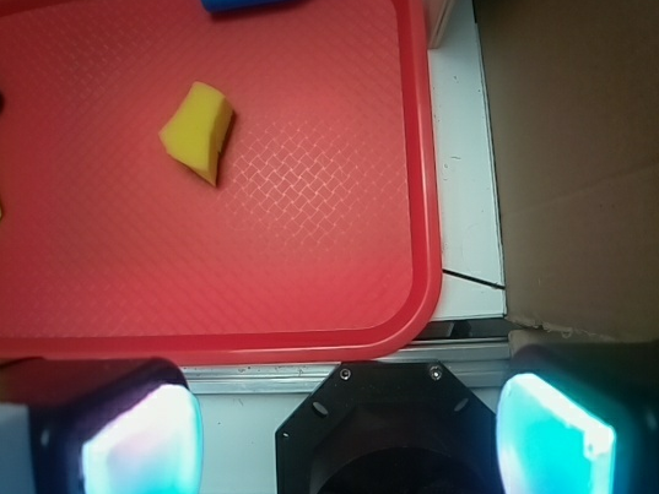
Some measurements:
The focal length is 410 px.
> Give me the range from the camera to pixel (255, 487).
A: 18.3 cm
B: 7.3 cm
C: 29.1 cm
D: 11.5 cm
C
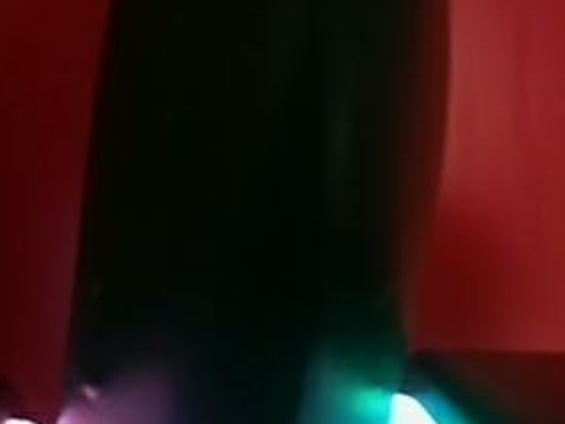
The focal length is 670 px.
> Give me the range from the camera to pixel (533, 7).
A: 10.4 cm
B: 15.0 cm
A
